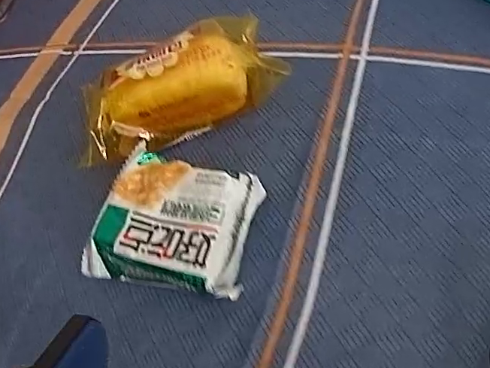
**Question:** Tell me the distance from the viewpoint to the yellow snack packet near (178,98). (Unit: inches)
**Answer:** 8.5

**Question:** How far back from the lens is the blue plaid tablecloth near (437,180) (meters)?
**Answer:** 0.202

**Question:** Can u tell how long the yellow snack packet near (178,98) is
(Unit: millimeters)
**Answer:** 95

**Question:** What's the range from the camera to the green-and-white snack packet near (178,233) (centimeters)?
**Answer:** 18.1

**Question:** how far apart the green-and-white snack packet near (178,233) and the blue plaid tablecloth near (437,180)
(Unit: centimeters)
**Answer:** 11.5

